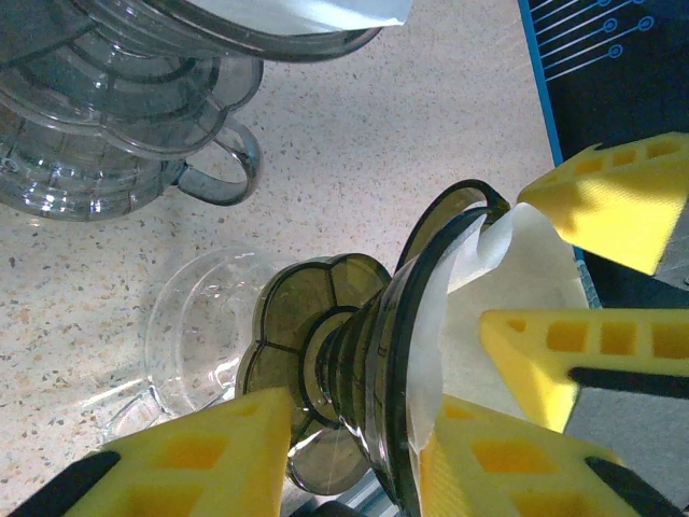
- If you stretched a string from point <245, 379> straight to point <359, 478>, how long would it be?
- 7 centimetres.
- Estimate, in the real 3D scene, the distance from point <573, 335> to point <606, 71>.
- 65 centimetres.
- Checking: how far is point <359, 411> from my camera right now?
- 11 centimetres.
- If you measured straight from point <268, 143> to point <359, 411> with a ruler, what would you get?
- 22 centimetres.
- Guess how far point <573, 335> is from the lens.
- 11 centimetres.
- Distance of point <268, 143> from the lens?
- 28 centimetres.
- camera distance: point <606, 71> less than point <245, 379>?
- No.
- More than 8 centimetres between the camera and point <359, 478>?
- Yes.
